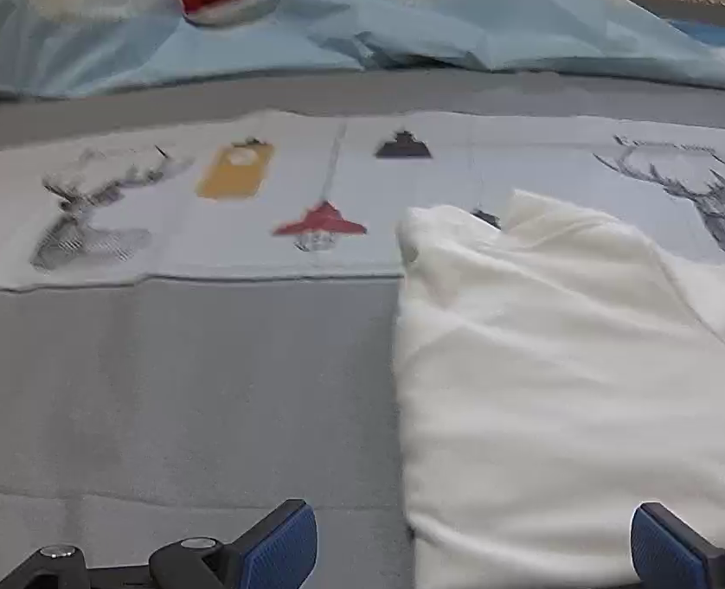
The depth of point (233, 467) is 35 cm.
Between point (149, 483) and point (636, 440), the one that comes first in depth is point (636, 440).
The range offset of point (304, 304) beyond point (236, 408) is 8 cm.
